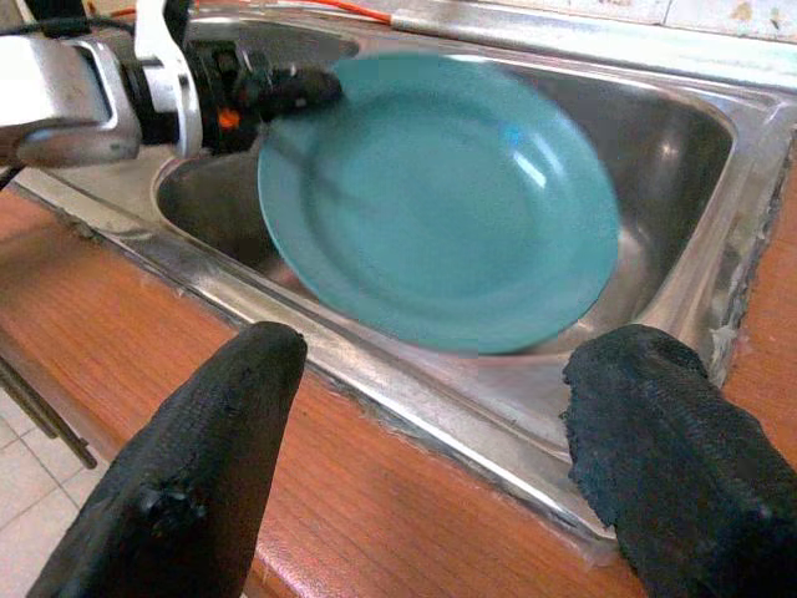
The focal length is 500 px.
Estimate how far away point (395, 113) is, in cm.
30.3
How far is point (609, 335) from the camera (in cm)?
9.2
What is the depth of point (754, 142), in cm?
34.5
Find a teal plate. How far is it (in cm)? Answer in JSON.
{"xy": [441, 206], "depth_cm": 28.3}
